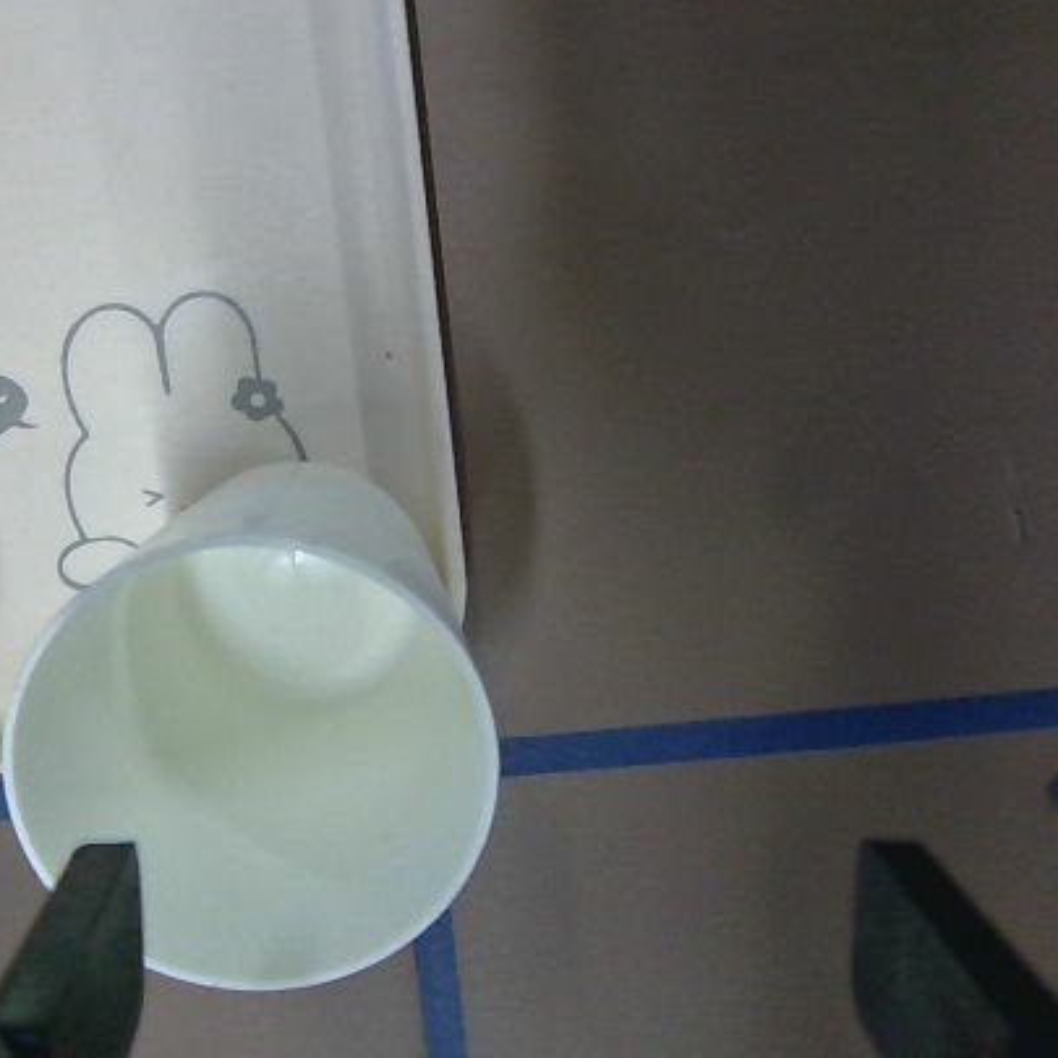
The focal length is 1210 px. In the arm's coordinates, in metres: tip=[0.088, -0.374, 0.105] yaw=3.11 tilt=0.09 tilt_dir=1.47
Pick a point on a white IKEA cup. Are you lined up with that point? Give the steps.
White IKEA cup: at (257, 706)
Spot straight below the gripper: (498, 768)
Offset right in the picture ≈ -0.049 m
Offset up in the picture ≈ -0.024 m (measured in the arm's xy plane; from this camera angle, the point appears above the landing spot)
Picture right, in the arm's axes = (cos(yaw), sin(yaw)) = (cos(3.11), sin(3.11)) = (-1.000, 0.032)
Picture up, in the arm's axes = (-sin(yaw), cos(yaw)) = (-0.032, -1.000)
Move = offset right · picture right + offset up · picture up = -0.049 · (-1.000, 0.032) + (-0.024) · (-0.032, -1.000) = (0.050, 0.022) m
Target = tip + move = (0.088, -0.374) + (0.050, 0.022) = (0.138, -0.352) m
Length of the move = √(0.050² + 0.022²) = 0.055 m
Lined up (within 0.02 m)? 0.055 ≥ 0.02, so no
